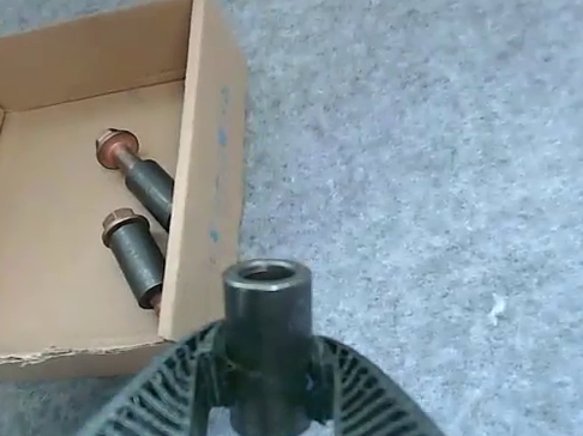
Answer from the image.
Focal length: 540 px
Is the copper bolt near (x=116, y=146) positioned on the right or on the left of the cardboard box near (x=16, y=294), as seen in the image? right
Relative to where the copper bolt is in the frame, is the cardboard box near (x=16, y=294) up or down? down
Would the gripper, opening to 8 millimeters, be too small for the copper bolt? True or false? True
